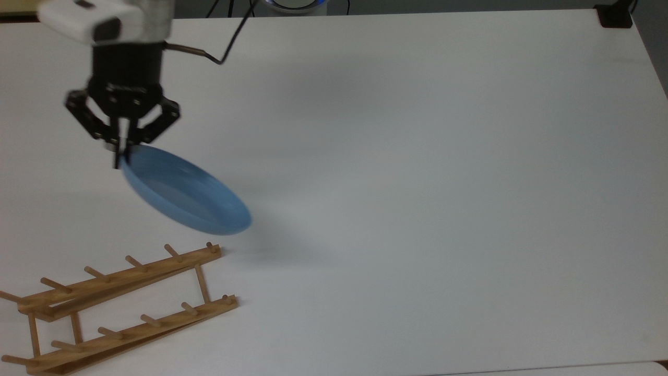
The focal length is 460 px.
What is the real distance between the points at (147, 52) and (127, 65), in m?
0.03
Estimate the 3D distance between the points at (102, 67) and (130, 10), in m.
0.08
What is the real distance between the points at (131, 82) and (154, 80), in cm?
2.7
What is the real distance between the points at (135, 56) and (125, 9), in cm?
5.6
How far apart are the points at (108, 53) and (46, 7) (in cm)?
7.0
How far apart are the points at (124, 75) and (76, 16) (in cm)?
8.6
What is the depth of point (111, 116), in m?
0.55
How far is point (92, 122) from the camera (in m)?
0.55
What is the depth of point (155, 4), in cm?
47.6
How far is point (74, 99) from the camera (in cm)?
52.9
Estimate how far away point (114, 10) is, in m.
0.45
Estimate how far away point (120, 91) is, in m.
0.54
